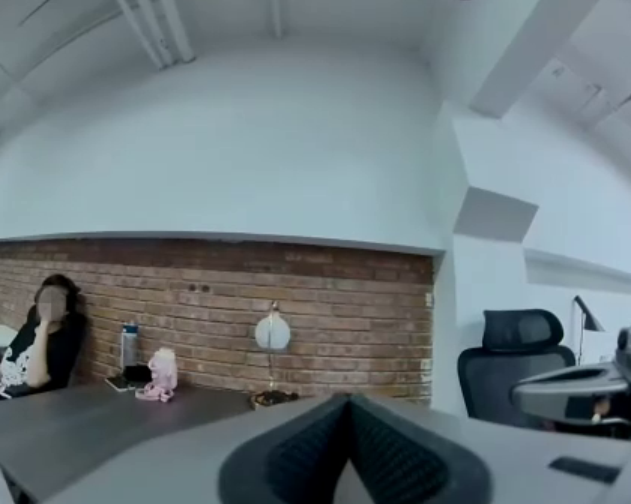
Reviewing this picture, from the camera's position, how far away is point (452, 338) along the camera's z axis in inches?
29.49

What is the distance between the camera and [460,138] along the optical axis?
2.704 feet

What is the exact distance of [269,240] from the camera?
990 mm

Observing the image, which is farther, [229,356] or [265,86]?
[265,86]

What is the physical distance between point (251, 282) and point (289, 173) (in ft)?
1.688

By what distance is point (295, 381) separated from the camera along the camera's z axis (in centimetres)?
86.7

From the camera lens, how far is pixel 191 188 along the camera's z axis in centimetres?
101.1

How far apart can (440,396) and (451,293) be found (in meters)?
0.454

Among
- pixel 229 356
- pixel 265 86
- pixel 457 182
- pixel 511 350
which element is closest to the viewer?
pixel 511 350

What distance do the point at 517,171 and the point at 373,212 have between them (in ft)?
2.319

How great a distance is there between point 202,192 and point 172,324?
2.015 feet

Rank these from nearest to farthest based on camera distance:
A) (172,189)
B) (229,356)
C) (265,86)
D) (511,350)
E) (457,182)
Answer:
1. (511,350)
2. (457,182)
3. (229,356)
4. (172,189)
5. (265,86)

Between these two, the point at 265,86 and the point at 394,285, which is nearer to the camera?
the point at 394,285

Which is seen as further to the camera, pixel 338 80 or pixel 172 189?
pixel 338 80

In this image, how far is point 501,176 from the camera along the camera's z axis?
763 mm

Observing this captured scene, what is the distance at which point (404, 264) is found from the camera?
1.017 metres

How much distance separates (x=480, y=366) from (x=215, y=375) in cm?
105.9

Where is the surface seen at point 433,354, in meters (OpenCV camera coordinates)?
(0.533, 0.467, 0.876)

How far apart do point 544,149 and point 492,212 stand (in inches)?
37.46

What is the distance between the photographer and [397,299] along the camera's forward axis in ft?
3.171

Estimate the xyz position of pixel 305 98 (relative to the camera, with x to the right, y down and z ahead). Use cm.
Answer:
(-7.5, -85.9, 117.5)

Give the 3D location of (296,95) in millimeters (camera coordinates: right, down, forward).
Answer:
(-126, -885, 1185)

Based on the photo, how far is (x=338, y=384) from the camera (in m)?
0.857
